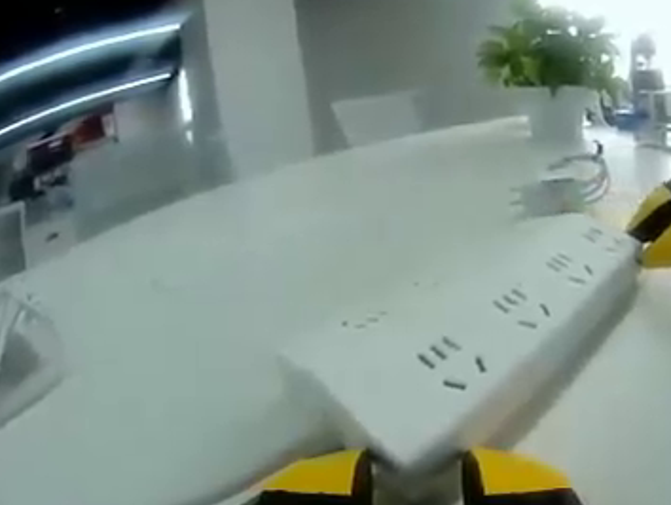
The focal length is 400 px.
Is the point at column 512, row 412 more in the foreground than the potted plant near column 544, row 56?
Yes.

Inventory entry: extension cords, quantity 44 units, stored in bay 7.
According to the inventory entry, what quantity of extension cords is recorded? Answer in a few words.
44 units

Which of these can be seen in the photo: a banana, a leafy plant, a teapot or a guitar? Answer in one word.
Plant

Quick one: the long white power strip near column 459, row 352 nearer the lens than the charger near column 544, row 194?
Yes.

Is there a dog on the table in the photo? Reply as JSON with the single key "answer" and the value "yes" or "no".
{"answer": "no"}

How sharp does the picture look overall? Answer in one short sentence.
The picture looks soft and somewhat blurry.

